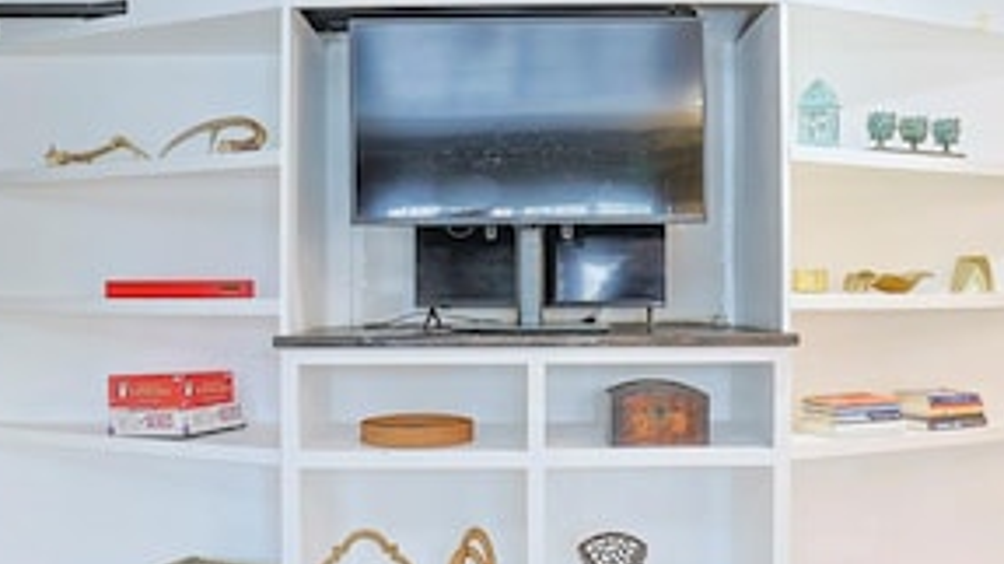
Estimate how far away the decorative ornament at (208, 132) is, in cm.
304.9
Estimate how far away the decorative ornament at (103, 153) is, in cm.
307.8
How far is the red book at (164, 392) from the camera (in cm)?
298.0
